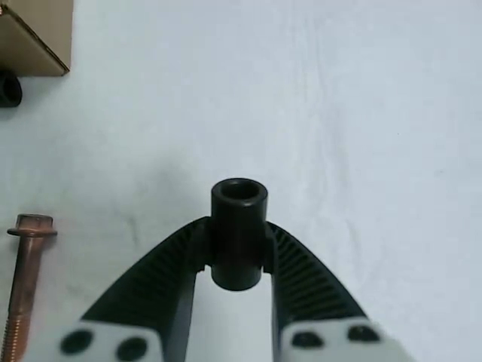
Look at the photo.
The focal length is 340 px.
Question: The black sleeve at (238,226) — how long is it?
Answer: About 44 millimeters.

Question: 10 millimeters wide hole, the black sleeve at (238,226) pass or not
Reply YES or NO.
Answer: NO.

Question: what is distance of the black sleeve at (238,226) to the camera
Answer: About 118 millimeters.

